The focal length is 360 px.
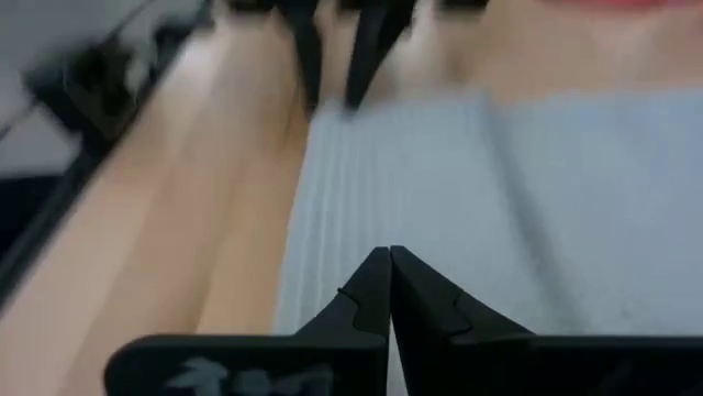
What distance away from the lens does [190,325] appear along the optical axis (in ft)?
0.481

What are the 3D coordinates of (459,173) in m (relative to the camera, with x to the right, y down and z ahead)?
(0.057, -0.014, 0.190)

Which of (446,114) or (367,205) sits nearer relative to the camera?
(367,205)

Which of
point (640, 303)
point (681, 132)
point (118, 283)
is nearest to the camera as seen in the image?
point (640, 303)

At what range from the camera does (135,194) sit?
0.199 meters

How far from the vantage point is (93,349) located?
5.64 inches

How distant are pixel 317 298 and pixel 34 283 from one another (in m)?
0.136

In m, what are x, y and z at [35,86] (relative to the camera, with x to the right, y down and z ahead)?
(-0.174, -0.062, 0.193)

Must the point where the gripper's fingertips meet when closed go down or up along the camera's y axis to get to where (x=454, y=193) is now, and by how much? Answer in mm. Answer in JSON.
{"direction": "up", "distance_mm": 22}

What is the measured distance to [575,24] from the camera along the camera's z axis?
28.7 cm

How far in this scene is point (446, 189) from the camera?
0.601 ft

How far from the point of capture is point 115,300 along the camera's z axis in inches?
6.16

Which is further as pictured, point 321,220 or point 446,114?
point 446,114

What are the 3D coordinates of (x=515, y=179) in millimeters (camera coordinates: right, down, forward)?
(84, -10, 184)

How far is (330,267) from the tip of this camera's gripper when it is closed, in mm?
56

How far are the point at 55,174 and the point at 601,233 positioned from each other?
11.81 inches

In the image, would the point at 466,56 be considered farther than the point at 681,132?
Yes

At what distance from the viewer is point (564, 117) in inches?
8.42

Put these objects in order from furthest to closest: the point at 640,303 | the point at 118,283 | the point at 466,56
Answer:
the point at 466,56 > the point at 118,283 > the point at 640,303

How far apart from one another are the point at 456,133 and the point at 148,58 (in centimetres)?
27.1

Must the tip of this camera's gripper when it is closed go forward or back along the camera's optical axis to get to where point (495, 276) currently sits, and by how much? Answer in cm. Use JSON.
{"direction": "forward", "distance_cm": 4.1}

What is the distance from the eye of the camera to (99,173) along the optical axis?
213mm

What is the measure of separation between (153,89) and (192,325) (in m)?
0.205

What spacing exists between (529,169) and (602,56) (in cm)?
13.8

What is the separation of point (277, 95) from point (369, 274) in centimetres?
20.1

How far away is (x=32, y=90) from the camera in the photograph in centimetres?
19.4

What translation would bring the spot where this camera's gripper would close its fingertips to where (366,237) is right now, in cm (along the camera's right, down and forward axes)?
(-0.4, -0.1, 5.9)
